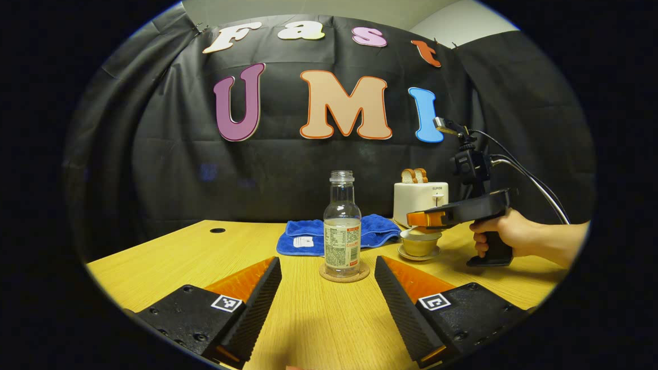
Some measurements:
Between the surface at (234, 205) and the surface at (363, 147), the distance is 55.1 cm.
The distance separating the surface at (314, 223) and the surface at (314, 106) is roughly 46.2 cm.
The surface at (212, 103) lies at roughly 54.4 cm from the camera.
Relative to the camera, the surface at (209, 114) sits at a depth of 55.0 cm.
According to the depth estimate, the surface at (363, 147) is 63.9 cm from the camera.
